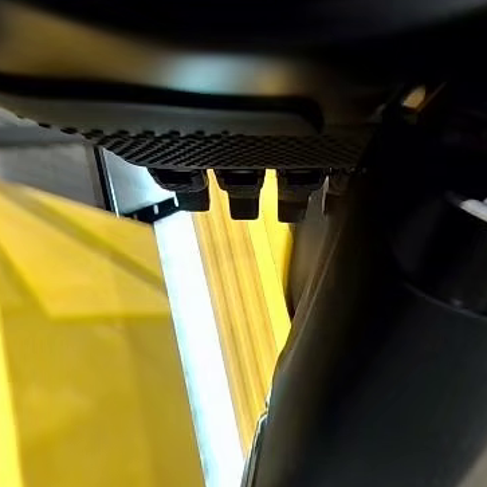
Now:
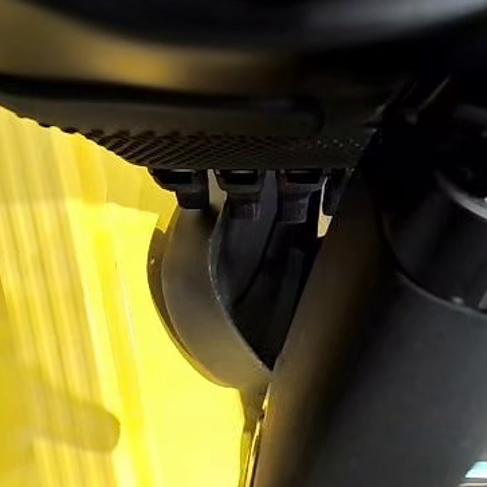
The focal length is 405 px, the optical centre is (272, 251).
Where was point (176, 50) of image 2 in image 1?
on the gripper
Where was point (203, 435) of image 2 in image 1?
hidden
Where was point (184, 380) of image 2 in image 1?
hidden
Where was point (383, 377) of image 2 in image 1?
on the gripper
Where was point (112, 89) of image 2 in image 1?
on the gripper
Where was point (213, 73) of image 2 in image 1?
on the gripper
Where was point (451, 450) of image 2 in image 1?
on the gripper
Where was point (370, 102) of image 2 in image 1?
on the gripper
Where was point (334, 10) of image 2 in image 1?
on the gripper
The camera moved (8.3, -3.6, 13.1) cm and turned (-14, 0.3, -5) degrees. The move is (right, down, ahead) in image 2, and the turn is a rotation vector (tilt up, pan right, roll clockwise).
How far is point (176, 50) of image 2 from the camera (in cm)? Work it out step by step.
Same point in image 1: it moves with the camera, so can't triangulate
Depth: about 4.9 cm
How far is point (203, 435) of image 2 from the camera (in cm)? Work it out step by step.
Same point in image 1: hidden, so can't triangulate
Depth: about 23.5 cm
